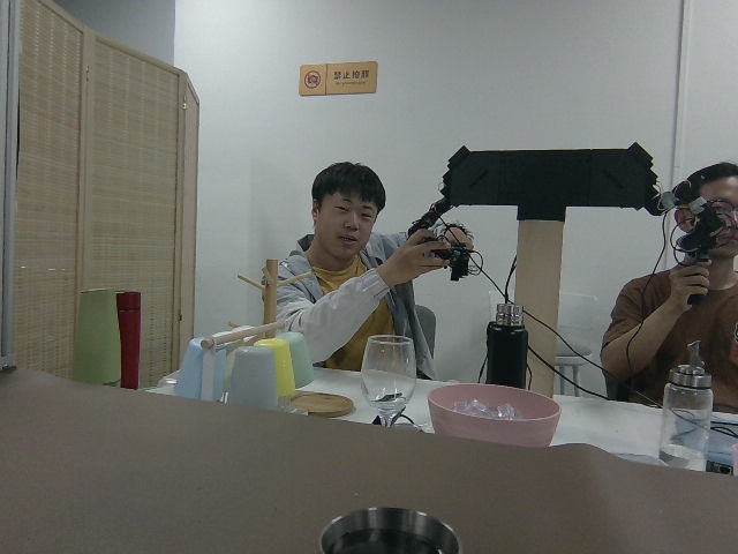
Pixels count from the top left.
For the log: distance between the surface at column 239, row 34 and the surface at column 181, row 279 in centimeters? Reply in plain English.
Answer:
It's about 146 cm.
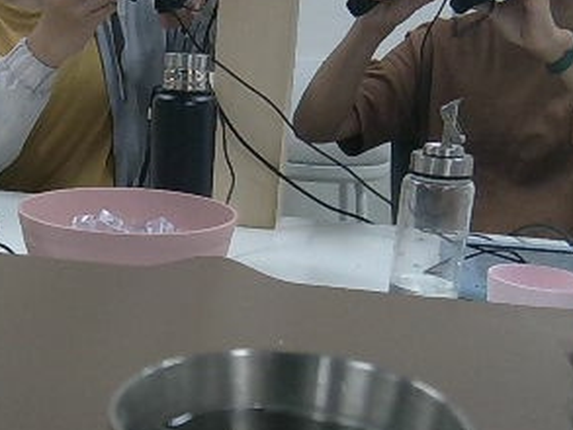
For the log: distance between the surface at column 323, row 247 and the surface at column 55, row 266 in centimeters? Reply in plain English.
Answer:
It's about 59 cm.
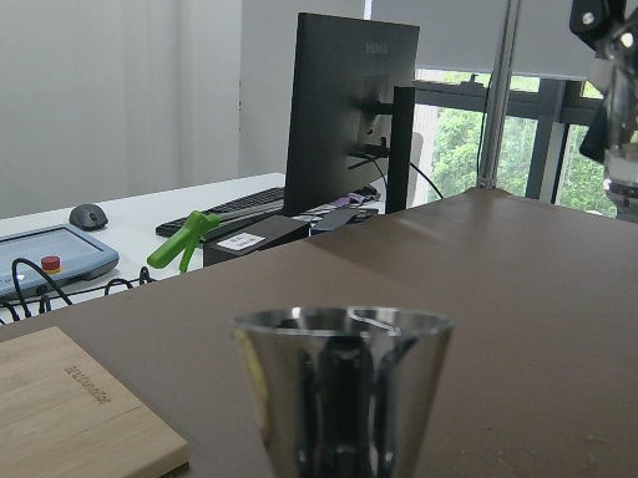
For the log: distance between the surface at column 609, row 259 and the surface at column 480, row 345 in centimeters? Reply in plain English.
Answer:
It's about 41 cm.
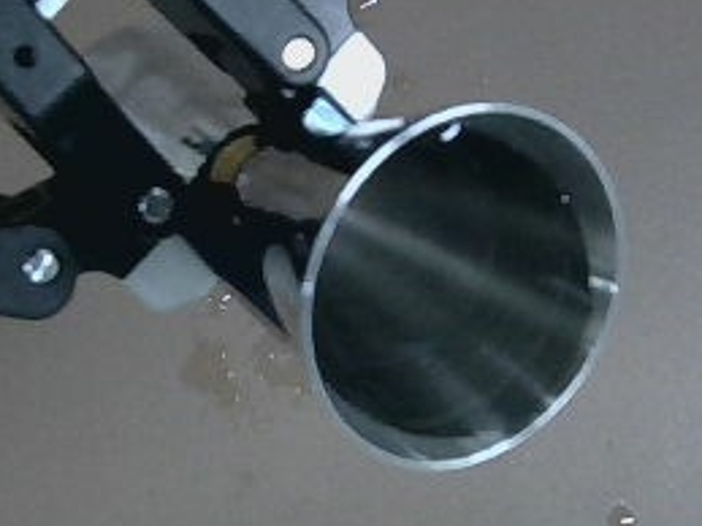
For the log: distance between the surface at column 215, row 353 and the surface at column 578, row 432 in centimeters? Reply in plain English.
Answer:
It's about 13 cm.
